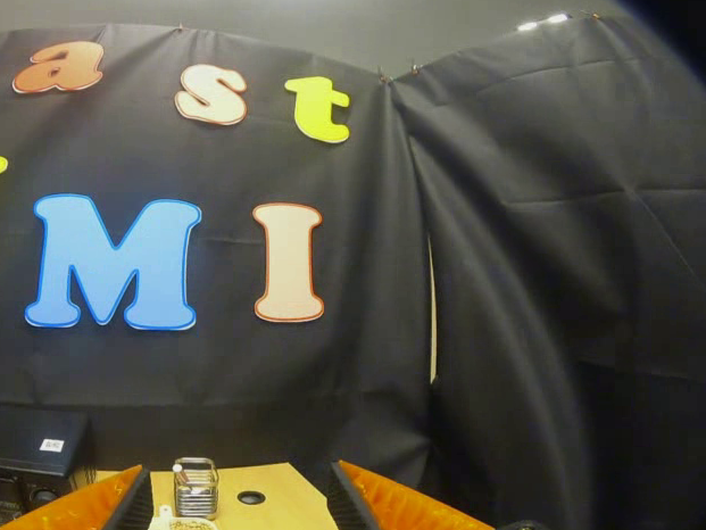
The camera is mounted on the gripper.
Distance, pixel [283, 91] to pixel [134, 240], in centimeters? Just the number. 62
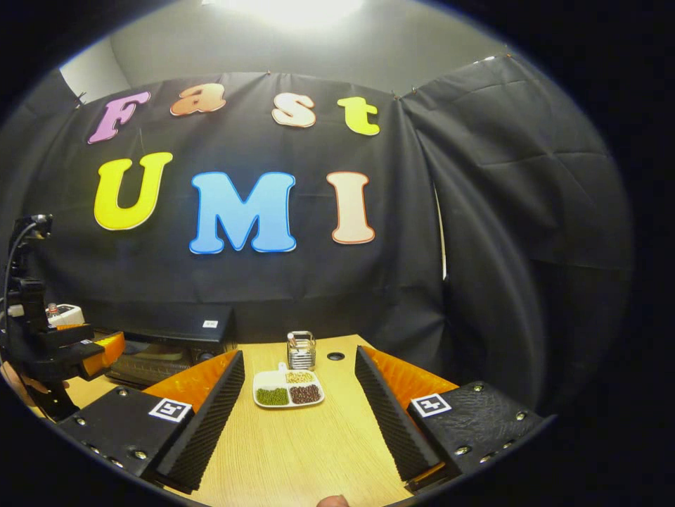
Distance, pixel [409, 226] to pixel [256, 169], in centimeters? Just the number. 61
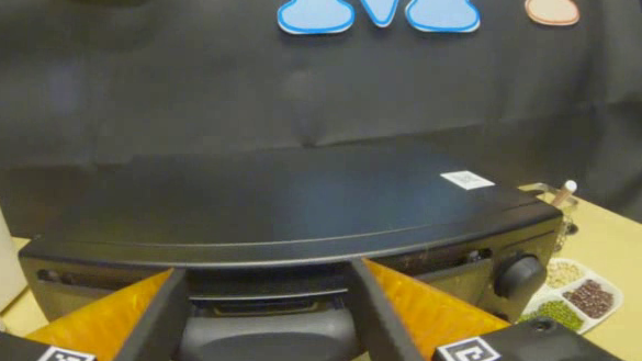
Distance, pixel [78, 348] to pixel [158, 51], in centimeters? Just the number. 47
